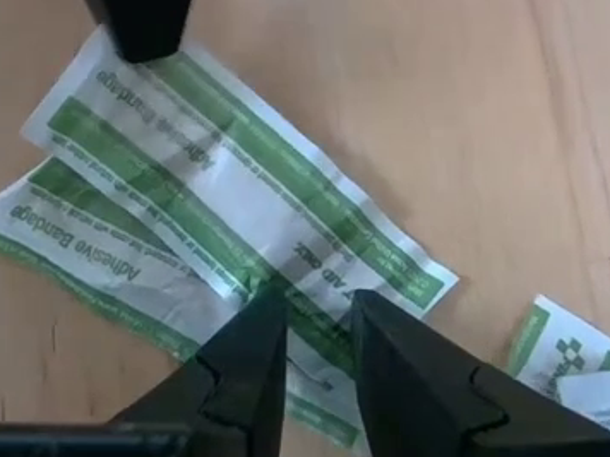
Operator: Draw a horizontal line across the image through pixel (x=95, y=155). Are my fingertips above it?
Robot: No.
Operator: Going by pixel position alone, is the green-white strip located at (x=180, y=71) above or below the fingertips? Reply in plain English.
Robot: In the camera image, the green-white strip located at (x=180, y=71) is above the fingertips.
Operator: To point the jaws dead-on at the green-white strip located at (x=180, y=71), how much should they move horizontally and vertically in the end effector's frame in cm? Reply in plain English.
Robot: The alignment correction needed for the green-white strip located at (x=180, y=71) in the end effector's frame is 2.8 cm to the left and 4.7 cm up.
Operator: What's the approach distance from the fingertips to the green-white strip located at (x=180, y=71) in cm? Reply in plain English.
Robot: Along the gripper's pointing direction, the green-white strip located at (x=180, y=71) lies ahead of the fingertips by 1.9 cm.
